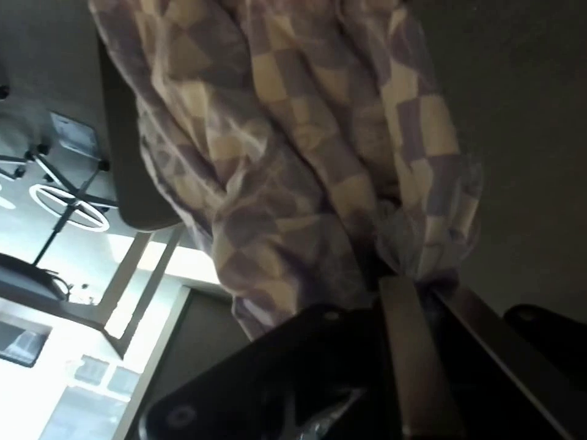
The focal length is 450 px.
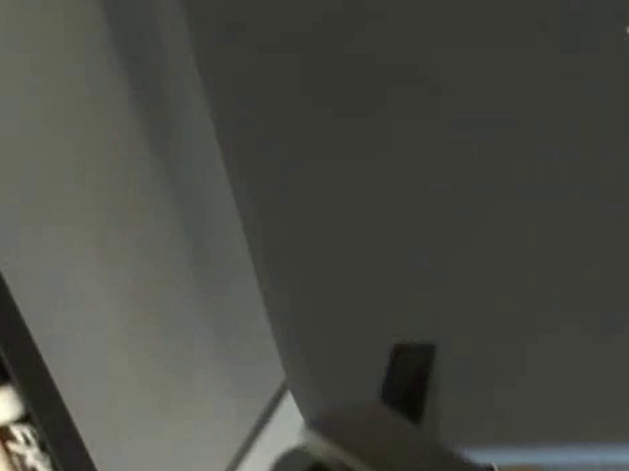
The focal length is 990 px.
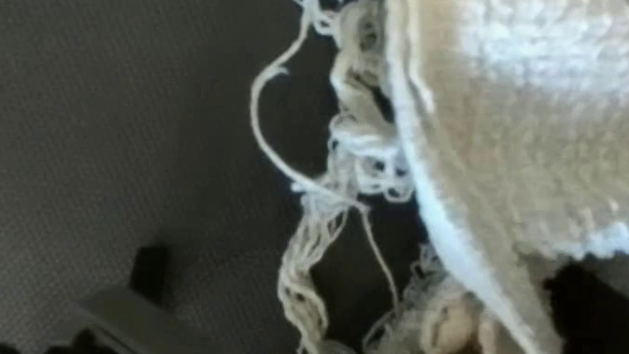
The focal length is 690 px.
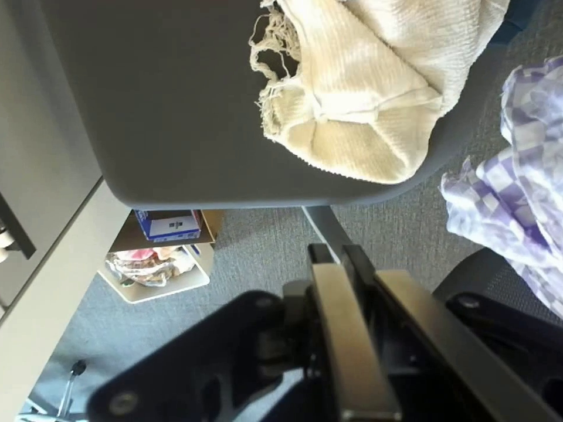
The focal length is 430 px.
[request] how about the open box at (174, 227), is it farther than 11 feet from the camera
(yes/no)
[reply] no
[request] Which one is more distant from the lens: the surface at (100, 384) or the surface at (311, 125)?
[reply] Probably the surface at (100, 384).
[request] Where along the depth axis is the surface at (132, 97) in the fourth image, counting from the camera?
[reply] About 1.7 feet.
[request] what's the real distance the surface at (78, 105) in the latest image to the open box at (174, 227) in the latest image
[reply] 3.0 feet
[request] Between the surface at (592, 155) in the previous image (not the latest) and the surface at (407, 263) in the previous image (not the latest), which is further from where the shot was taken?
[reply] Farther: the surface at (407, 263) in the previous image (not the latest)
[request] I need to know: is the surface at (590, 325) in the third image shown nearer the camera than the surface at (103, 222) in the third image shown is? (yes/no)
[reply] yes
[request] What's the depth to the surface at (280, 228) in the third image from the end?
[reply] 1.9 feet, roughly.
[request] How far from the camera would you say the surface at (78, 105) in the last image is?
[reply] 1.7 feet.
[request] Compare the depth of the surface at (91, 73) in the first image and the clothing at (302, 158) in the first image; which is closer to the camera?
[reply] The closer one is the clothing at (302, 158) in the first image.
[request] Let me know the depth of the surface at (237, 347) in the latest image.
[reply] About 0.3 feet.
